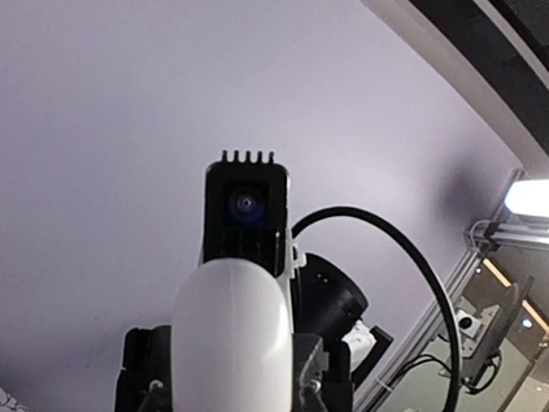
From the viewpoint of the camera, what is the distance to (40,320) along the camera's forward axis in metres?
0.63

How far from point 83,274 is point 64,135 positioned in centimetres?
22.3

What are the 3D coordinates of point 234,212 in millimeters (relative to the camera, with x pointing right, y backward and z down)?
(-17, -188, 3)

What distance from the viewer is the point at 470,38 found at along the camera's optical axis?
218.5 cm

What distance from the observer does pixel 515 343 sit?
13.124ft

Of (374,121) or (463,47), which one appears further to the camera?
(463,47)

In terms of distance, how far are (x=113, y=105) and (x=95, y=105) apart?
3.0 centimetres

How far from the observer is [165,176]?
0.68m

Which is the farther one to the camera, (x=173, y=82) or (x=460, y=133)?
(x=460, y=133)

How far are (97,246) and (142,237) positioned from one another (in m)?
0.07

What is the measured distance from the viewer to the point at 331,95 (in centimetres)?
74.2

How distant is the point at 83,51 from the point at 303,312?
22.99 inches

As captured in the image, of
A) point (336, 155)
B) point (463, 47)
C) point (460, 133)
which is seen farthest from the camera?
point (463, 47)

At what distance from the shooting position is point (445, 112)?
31.61 inches

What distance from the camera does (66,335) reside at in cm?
64.3

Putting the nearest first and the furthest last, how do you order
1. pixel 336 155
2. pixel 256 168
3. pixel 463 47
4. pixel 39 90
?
pixel 256 168 < pixel 39 90 < pixel 336 155 < pixel 463 47

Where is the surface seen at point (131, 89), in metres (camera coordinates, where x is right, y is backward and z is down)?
(-0.225, -0.659, -0.185)

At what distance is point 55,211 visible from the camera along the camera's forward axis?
63.5 cm

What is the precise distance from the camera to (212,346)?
7.6 cm

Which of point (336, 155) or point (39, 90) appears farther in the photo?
point (336, 155)

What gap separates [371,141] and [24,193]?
0.59 metres

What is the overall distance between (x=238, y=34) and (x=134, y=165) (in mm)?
277

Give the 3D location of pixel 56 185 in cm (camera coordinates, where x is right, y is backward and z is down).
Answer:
(-34.0, -63.4, -3.0)
